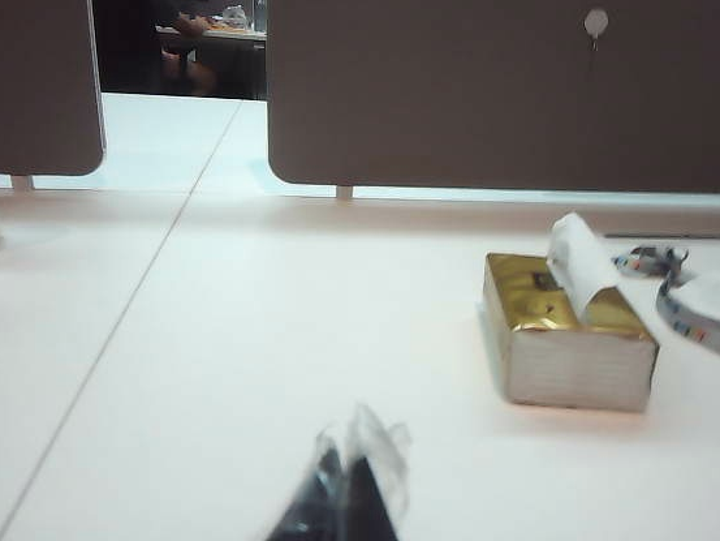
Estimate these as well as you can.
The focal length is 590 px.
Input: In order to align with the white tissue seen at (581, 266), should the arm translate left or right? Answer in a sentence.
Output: The white tissue seen at (581, 266) lies to the gripper's right.
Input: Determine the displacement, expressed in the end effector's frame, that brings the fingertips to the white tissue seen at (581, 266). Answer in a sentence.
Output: The hand-frame displacement from the fingertips to the white tissue seen at (581, 266) is 5.3 inches right, 5.8 inches down and 11.5 inches forward.
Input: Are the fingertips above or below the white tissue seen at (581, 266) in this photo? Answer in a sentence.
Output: The fingertips appear below the white tissue seen at (581, 266) in the photo.
